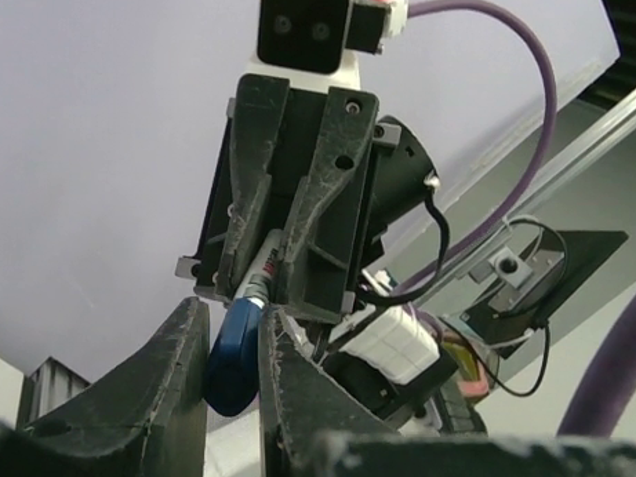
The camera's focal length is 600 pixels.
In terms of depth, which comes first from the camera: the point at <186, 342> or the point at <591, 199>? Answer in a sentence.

The point at <186, 342> is closer to the camera.

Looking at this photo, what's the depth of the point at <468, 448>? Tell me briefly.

About 34mm from the camera.

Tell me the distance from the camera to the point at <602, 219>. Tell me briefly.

Maybe 3359mm.

